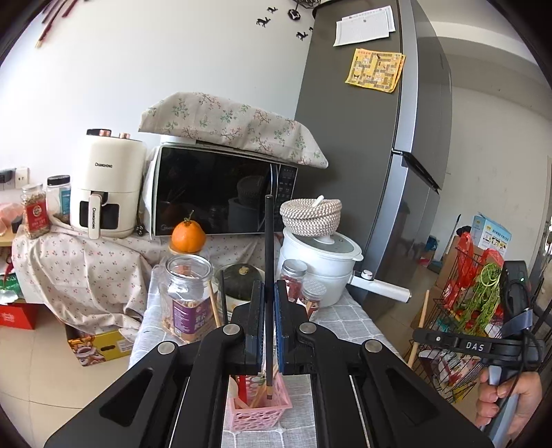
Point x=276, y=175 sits 26.3 inches from the camera.
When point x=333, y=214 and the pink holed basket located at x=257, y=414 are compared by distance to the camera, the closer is the pink holed basket located at x=257, y=414.
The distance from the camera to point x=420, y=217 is 33.0 inches.
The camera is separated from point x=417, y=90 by 18.1 inches.
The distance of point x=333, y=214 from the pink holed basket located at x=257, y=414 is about 18.7 inches.
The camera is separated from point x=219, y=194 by 23.3 inches.
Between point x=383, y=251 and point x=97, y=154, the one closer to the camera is point x=97, y=154.
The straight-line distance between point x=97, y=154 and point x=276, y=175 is 21.6 inches.
